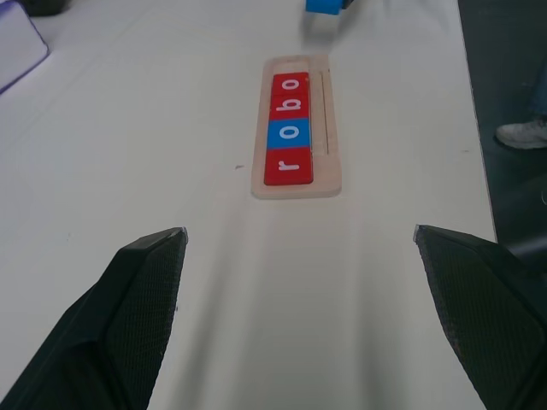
lens-to-point column 234, row 395 distance (inches) ... 6.3
lens-to-point column 329, row 377 distance (inches) ... 6.2
lens-to-point column 172, row 251 distance (inches) ... 3.7
lens-to-point column 283, row 301 distance (inches) ... 7.3
